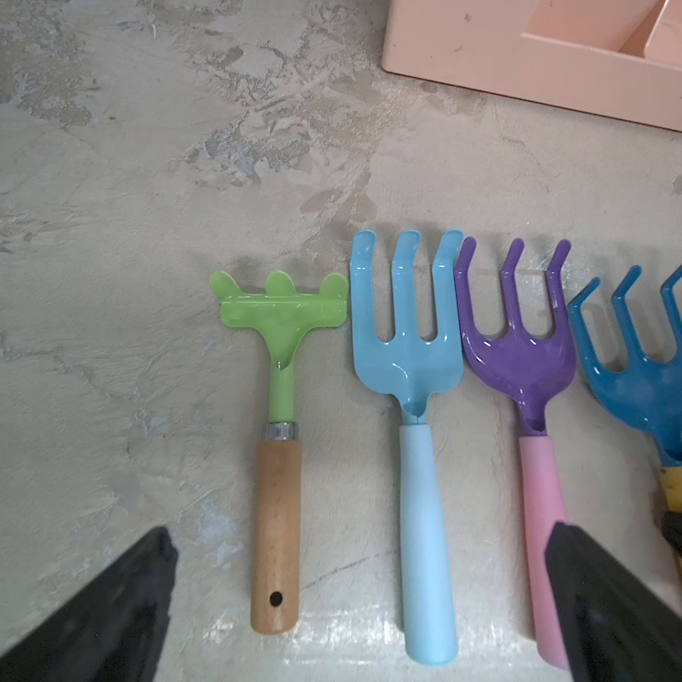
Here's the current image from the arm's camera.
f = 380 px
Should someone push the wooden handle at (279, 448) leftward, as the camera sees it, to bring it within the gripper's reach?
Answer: no
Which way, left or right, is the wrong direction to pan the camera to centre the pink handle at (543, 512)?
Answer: left
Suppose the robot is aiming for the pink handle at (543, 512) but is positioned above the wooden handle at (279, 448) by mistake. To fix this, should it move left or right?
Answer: right
